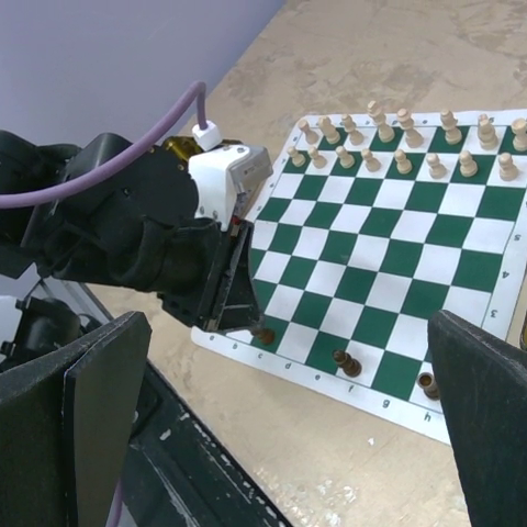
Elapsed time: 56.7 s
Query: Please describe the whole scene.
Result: A green and white chessboard lies flat on a tan surface, with light pieces lined up along the far side and a few dark pieces near the closer edge. A black robot arm with a white module and a purple cable reaches in from the left over the board's near corner. Dark gripper fingers show at the lower left and right of the view.
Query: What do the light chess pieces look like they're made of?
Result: They look like they're made of wood.
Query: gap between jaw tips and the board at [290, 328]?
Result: 350 mm.
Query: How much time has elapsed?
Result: 56.7 seconds
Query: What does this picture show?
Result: It shows a robot arm reaching over a chessboard that has light pieces set up on one side and a few dark pieces on the other.
